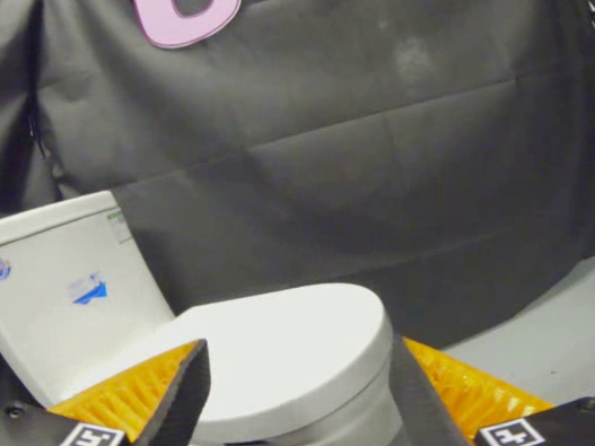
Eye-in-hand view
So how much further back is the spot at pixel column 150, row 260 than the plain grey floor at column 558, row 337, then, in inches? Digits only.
8.5

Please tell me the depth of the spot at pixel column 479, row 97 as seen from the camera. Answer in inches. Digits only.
27.2

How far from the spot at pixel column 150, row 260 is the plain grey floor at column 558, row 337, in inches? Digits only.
39.2

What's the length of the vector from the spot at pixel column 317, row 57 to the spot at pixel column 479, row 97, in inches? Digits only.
14.4

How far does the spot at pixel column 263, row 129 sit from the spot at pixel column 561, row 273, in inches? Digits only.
34.7

